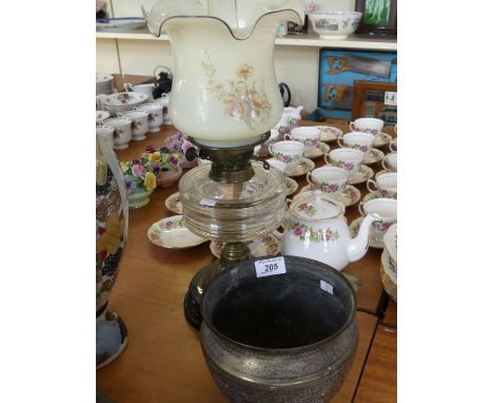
**Of the two, the teapot lid seen at (316, 207) and the tall decorated vase seen at (109, 251), which is closest to the camera? Use a full sentence.**
Between the tall decorated vase seen at (109, 251) and the teapot lid seen at (316, 207), the nearer to the camera turns out to be the tall decorated vase.

**Is the teacup seen at (382, 212) more than 0.2 feet wide, edge to edge? Reply YES or NO.**
YES

**From where this photo was taken, how far away is the saucer seen at (254, 246)? Use feet. Round it. Use a full sentence.**
The camera depth at the saucer seen at (254, 246) is 4 feet.

**Among the saucer seen at (254, 246) and the teapot lid seen at (316, 207), which one is larger lengthwise? Use a full sentence.**
Out of the saucer seen at (254, 246) and the teapot lid seen at (316, 207), the one that is bigger in person is the saucer.

